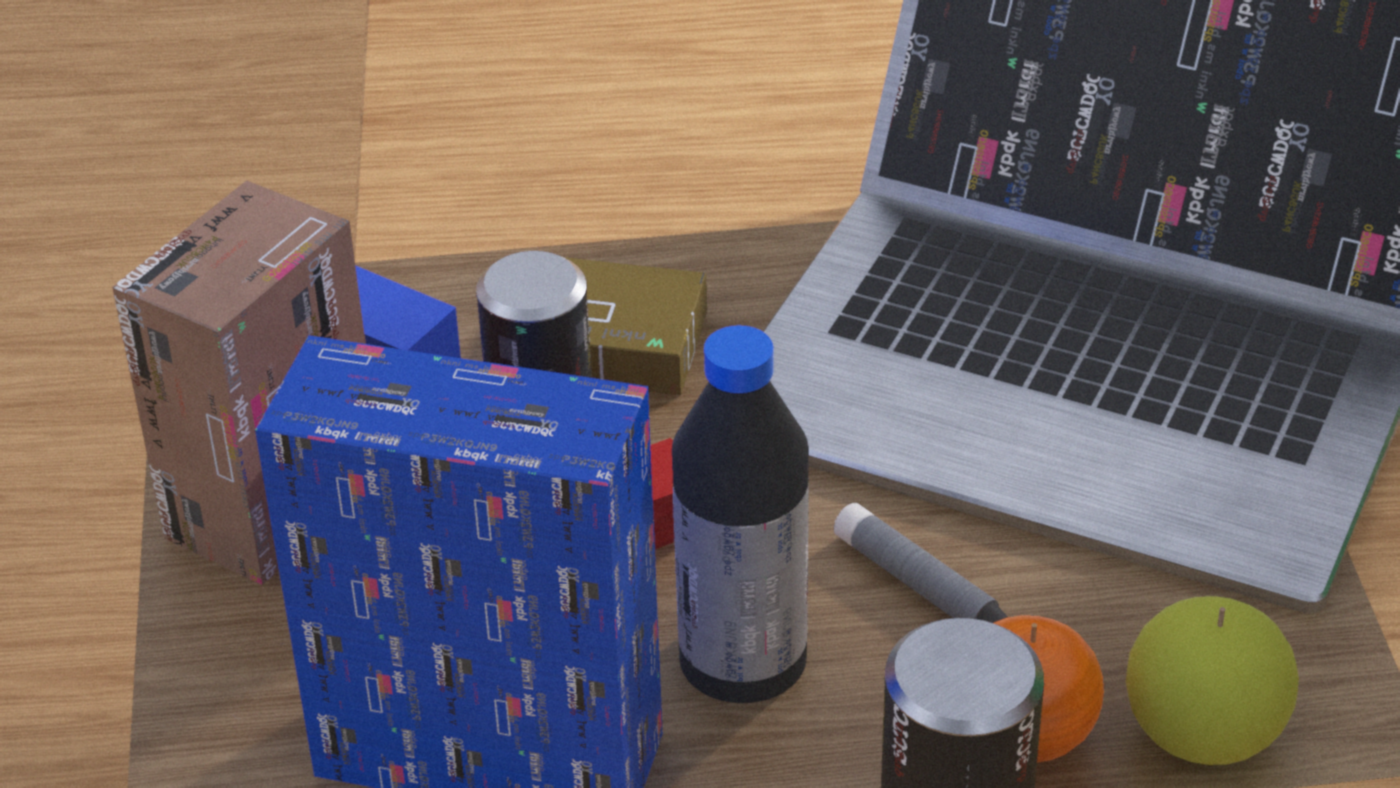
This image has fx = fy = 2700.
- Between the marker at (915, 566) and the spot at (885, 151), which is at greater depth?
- The spot at (885, 151)
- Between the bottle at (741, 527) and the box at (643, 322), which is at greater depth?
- The box
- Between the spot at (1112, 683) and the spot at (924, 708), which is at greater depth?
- The spot at (1112, 683)
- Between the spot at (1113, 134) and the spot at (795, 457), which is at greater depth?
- The spot at (1113, 134)
